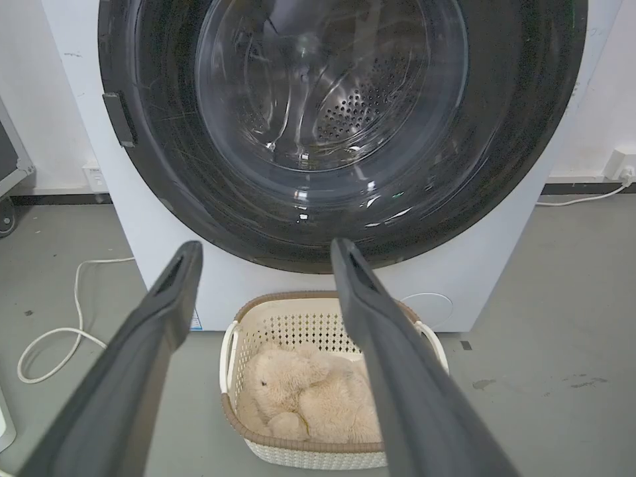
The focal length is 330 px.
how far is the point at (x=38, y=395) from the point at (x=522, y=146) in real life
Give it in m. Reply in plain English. From the point at (x=522, y=146) to the point at (x=38, y=395) it is 0.862 m.
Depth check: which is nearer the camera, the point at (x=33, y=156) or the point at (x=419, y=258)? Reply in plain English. In this photo, of the point at (x=33, y=156) and the point at (x=419, y=258), the one closer to the camera is the point at (x=419, y=258).
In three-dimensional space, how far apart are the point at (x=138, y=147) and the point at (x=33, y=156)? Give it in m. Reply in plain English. The estimated distance from the point at (x=33, y=156) to the point at (x=138, y=147) is 0.922 m.
